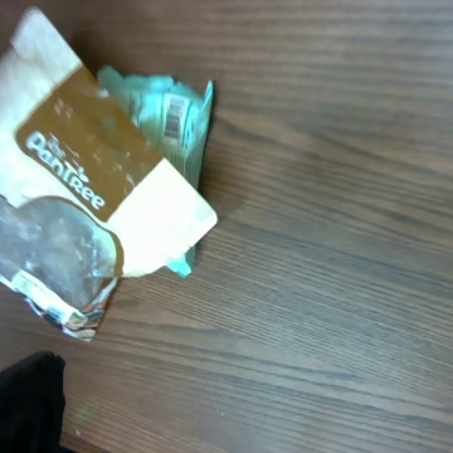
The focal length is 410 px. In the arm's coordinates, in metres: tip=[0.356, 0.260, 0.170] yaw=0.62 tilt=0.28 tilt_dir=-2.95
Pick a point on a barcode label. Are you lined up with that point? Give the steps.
Barcode label: at (175, 101)
Where the gripper would land: (352, 198)
Gap right in the picture ≈ -0.109 m
Gap up in the picture ≈ 0.057 m
Picture right, in the arm's axes = (cos(yaw), sin(yaw)) = (cos(0.62), sin(0.62)) = (0.814, 0.581)
Picture up, in the arm's axes = (-sin(yaw), cos(yaw)) = (-0.581, 0.814)
Move = gap right · picture right + gap up · picture up = -0.109 · (0.814, 0.581) + 0.057 · (-0.581, 0.814) = (-0.122, -0.017) m
New position = tip + move = (0.356, 0.260) + (-0.122, -0.017) = (0.234, 0.243) m
Length of the move = √((-0.122)² + (-0.017)²) = 0.123 m
Lined up (within 0.02 m)? 0.123 ≥ 0.02, so no
